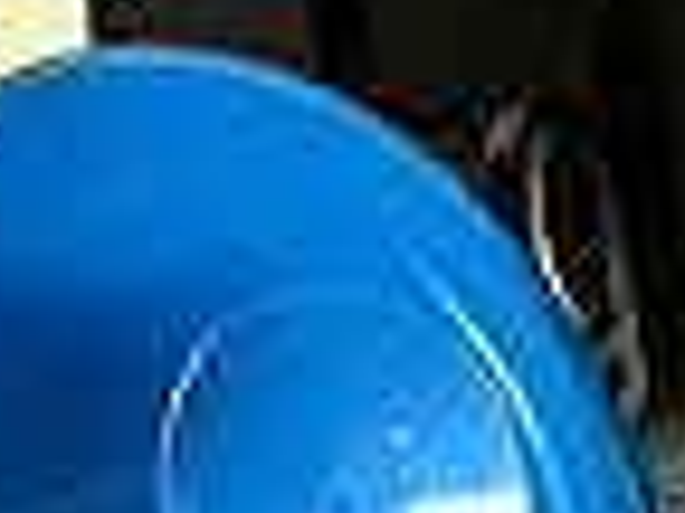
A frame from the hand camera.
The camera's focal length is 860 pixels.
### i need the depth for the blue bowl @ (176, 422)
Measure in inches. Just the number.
8.0

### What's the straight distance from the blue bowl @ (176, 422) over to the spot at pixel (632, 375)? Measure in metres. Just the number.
0.246

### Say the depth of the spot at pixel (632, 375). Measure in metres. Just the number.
0.382

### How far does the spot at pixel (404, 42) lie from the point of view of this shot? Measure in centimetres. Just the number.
54.3

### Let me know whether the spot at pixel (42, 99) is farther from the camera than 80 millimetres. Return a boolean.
True

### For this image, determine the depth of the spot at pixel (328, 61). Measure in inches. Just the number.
22.1

